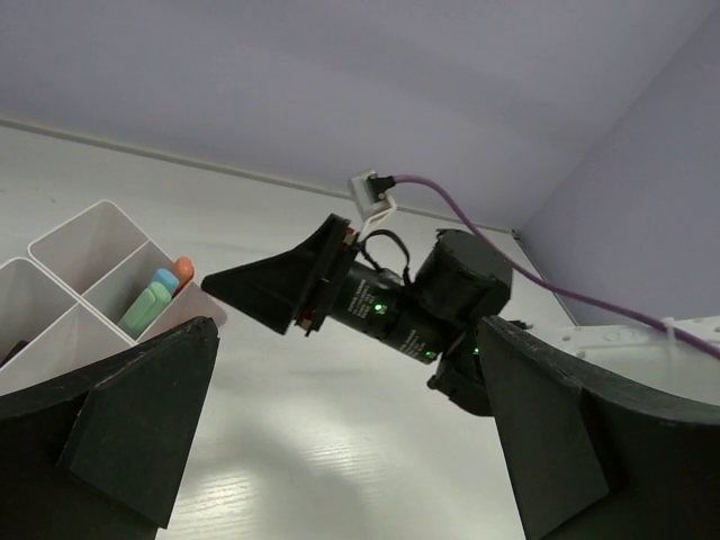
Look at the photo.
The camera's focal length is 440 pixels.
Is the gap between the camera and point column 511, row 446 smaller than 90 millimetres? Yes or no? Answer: no
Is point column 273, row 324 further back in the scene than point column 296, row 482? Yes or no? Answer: no
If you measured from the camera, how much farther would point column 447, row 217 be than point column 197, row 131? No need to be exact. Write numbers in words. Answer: two hundred eighty millimetres
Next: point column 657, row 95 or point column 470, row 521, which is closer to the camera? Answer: point column 470, row 521
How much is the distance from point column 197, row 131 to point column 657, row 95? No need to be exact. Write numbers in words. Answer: eight hundred eighty-two millimetres
